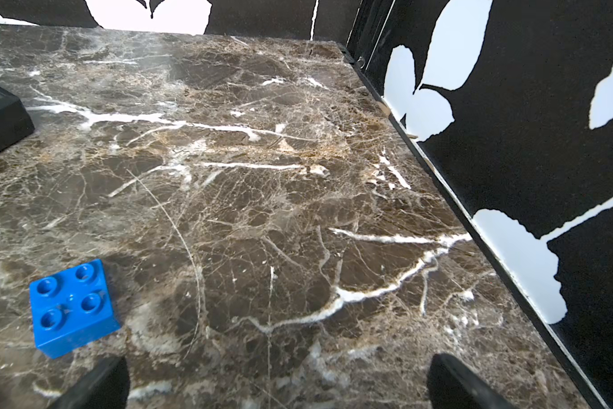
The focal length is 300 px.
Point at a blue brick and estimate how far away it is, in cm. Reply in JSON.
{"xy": [71, 308], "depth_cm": 14.5}
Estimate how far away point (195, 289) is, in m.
0.18
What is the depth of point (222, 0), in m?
0.38
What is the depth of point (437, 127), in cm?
36.0
